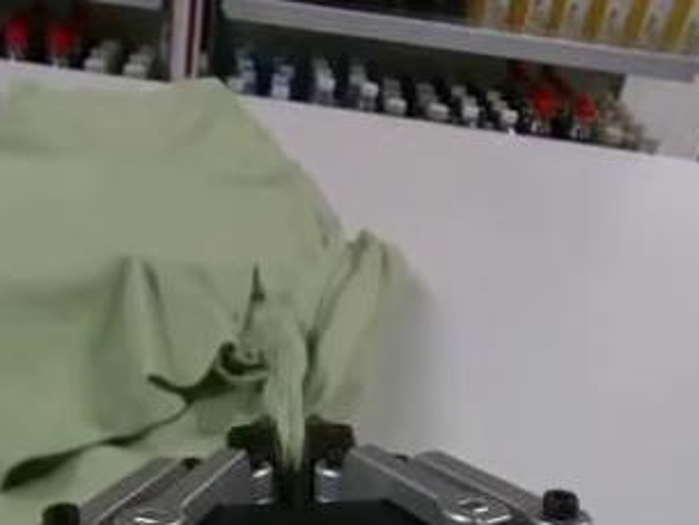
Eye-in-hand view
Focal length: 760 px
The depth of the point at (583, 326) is 14.8in.
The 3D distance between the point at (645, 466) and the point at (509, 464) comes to 2.2in.
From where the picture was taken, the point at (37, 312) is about 10.9in away.
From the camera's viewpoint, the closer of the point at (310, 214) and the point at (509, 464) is the point at (509, 464).
